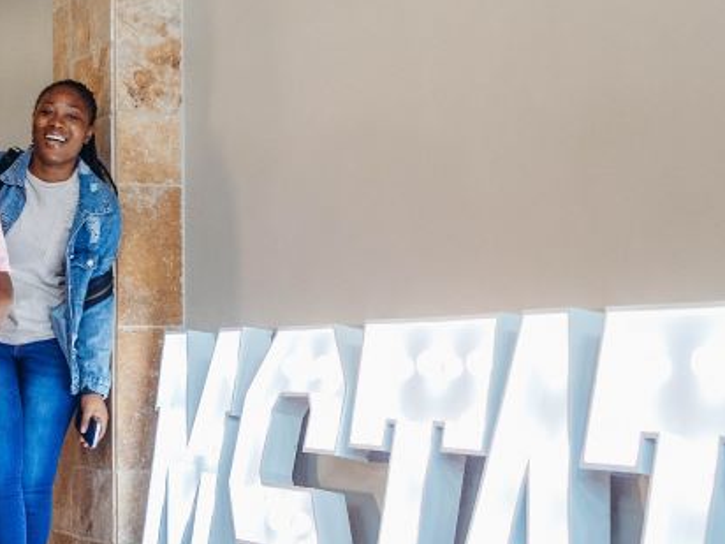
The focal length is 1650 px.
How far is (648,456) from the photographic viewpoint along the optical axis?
8.40 feet

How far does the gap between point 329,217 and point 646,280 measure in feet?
3.99

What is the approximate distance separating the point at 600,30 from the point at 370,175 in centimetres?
87

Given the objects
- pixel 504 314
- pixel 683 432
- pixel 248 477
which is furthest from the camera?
pixel 248 477

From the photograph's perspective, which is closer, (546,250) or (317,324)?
(546,250)

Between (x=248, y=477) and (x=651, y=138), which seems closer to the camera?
(x=651, y=138)

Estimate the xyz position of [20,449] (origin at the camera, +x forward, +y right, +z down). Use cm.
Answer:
(428, -90, 46)

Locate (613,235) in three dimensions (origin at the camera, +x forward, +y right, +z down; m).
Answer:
(2.86, 0.43, -0.06)

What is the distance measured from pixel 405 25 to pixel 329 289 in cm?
67

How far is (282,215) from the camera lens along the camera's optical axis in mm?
4062

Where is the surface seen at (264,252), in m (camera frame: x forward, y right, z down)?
(4.15, -0.25, -0.05)

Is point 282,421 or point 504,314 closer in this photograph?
point 504,314

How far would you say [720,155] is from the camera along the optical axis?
2.62m

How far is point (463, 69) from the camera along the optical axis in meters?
3.31

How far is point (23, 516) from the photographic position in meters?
4.24

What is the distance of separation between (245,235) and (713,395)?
2.02 metres

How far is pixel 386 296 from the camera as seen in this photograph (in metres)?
3.60

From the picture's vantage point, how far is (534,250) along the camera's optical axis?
10.1ft

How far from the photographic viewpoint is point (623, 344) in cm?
261

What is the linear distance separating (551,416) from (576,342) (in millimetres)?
132

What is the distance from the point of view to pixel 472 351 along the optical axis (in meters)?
3.02

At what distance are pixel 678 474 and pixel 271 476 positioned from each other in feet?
4.67

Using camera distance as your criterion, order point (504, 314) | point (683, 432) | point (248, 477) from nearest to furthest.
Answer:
point (683, 432) → point (504, 314) → point (248, 477)
